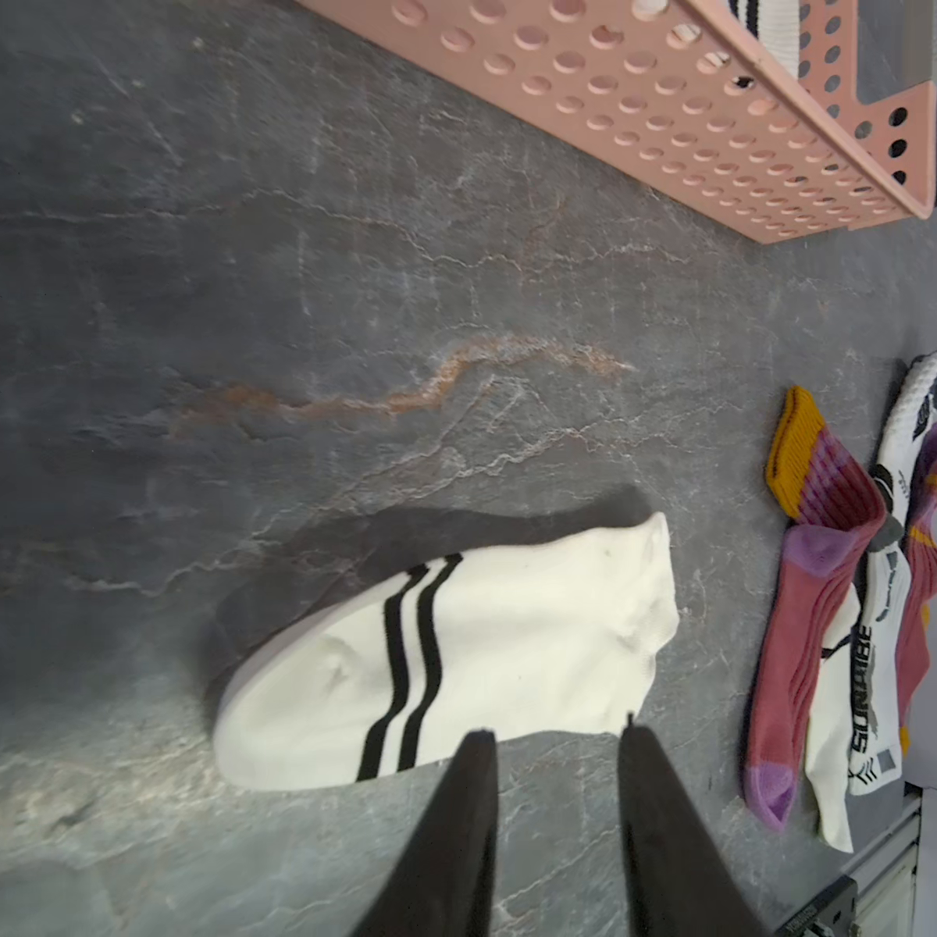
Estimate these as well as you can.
find the forward offset of the pink basket at (x=627, y=80) from the fingertips along the gripper's pointing direction
Answer: 13.8 centimetres.
In this picture, the pink basket at (x=627, y=80) is left of the gripper or right?
Answer: Right.
How far should the fingers shift up or down, in the wrist frame, to be in line with the pink basket at (x=627, y=80)?
Answer: 11.4 centimetres up.
